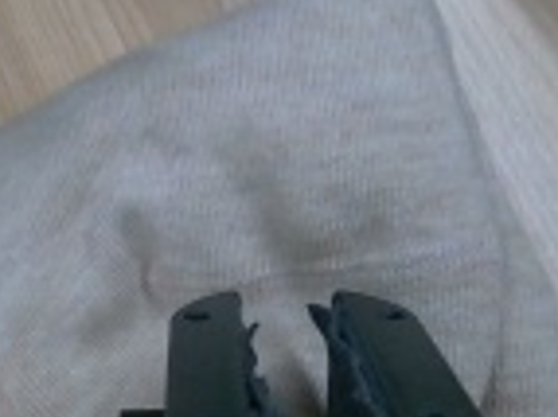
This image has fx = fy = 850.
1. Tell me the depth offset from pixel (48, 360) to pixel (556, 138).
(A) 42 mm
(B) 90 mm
A
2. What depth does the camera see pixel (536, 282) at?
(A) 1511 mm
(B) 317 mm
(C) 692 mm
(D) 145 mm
D
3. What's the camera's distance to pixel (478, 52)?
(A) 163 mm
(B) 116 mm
A
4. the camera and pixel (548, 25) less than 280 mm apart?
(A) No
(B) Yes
B
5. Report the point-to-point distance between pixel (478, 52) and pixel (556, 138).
21 mm
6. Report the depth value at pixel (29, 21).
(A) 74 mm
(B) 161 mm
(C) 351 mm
B
